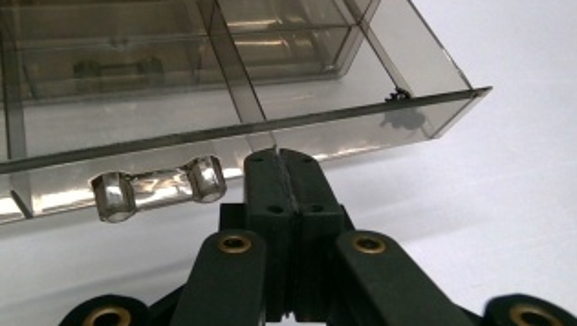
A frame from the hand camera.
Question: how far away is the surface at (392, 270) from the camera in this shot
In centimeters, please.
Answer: 6.9 centimeters from the camera.

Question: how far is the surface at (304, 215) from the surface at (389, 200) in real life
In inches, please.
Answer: approx 4.3 inches

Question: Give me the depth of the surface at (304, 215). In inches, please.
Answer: About 3.2 inches from the camera.

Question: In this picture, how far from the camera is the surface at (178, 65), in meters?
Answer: Roughly 0.171 meters.

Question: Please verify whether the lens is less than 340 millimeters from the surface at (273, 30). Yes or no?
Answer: Yes

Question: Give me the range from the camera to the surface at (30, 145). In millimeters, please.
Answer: Depth: 149 millimeters.

